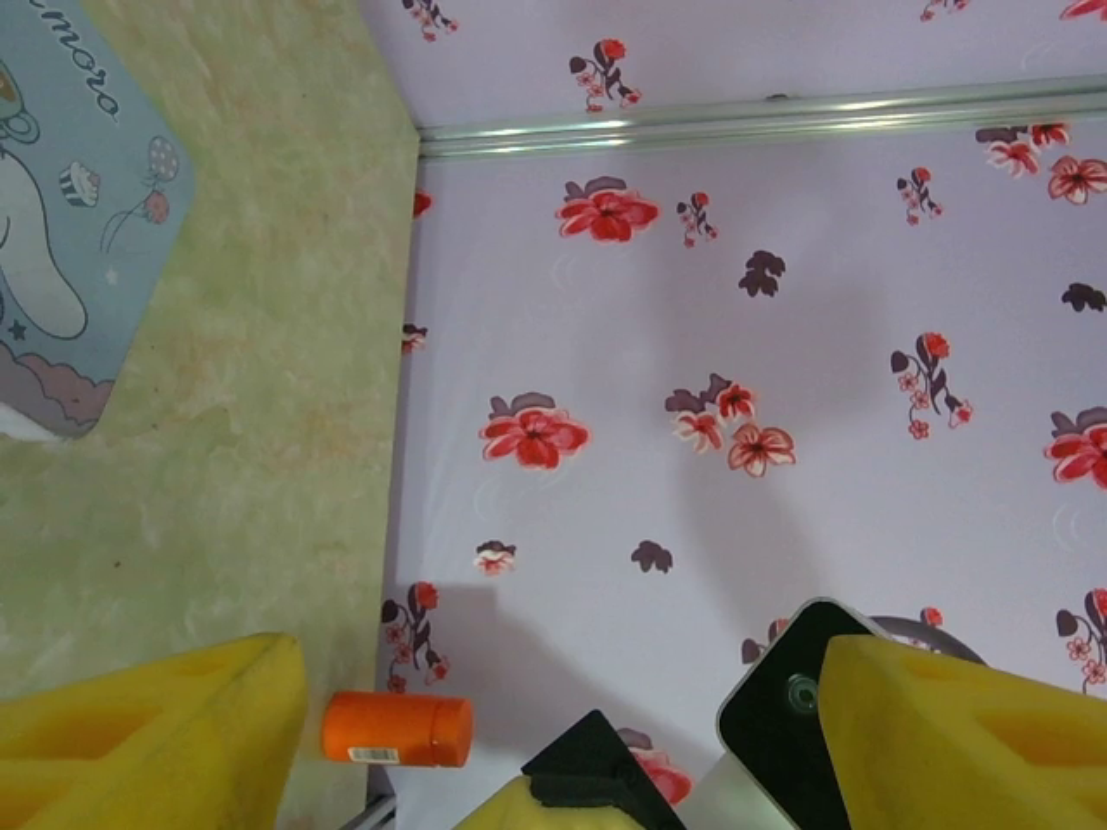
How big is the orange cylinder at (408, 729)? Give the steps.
Actual size ≈ 11.8 cm
Edge pixels: (322, 725), (472, 733)
Size in the image = √((472 - 322)² + (733 - 725)²) = 150 px
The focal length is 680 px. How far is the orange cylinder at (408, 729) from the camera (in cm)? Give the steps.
Distance from the camera = focal length × actual size / size in the image = 680 × 11.8 / 150 = 53.5 cm
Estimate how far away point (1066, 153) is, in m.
0.748
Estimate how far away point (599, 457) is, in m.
0.739
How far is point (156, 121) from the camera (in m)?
0.252
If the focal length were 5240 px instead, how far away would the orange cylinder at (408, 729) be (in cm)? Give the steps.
Distance from the camera = focal length × actual size / size in the image = 5240 × 11.8 / 150 = 412.2 cm
